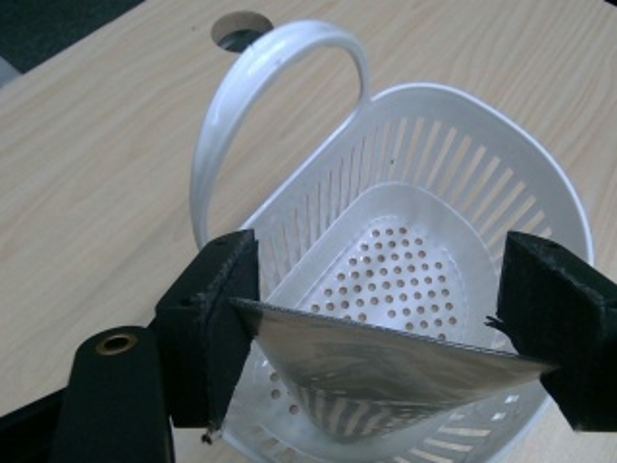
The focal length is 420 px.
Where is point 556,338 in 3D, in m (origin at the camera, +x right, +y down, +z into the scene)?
(0.048, 0.021, 0.077)

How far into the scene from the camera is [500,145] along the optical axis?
0.178 metres

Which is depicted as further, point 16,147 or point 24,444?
point 16,147

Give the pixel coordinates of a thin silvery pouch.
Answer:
(388, 363)

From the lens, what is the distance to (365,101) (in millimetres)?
168

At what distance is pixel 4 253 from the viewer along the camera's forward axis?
25.6 cm

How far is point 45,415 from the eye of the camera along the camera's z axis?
6.6cm

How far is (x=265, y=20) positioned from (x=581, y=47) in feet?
0.875

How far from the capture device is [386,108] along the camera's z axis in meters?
0.181

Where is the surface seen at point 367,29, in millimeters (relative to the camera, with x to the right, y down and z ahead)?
(49, -166, 341)

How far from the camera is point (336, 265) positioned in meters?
0.246

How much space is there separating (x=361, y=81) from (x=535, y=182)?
85mm

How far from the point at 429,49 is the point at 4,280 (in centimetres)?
33.0

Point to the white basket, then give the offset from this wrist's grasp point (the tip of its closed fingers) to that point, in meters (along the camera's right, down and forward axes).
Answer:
[513,182], offset (0.074, -0.030, 0.070)

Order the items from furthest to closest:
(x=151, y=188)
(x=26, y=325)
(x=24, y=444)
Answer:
(x=151, y=188) > (x=26, y=325) > (x=24, y=444)

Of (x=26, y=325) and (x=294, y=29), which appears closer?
(x=294, y=29)

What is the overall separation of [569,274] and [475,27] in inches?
13.21

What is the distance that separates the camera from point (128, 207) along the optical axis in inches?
10.58

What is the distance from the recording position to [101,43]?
0.333 m
